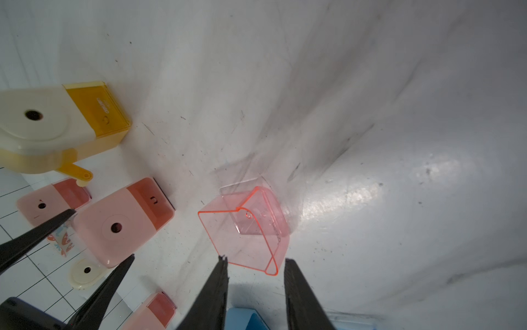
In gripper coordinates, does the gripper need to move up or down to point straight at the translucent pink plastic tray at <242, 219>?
Down.
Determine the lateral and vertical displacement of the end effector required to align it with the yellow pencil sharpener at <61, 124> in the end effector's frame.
15.4 cm to the left and 5.0 cm up.
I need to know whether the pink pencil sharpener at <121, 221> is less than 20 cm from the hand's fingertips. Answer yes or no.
Yes.
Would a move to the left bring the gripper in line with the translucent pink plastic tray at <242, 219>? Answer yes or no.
Yes.
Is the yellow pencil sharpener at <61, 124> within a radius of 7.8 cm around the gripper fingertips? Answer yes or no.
No.
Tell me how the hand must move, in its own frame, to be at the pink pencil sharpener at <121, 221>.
12.6 cm to the left, 3.2 cm down and 6.7 cm forward.
